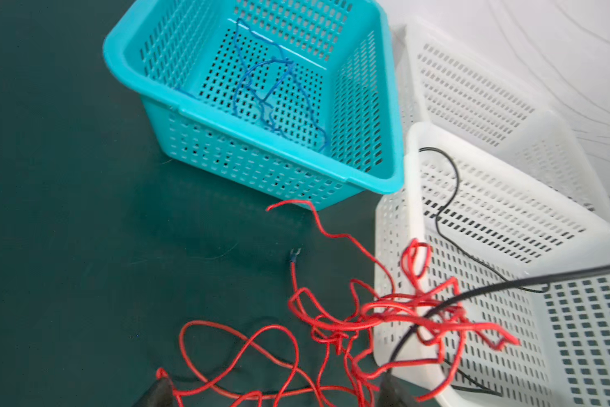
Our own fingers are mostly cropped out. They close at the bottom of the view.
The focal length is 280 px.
Query: The teal basket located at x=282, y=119 closer than 9 in to the fingertips?
Result: No.
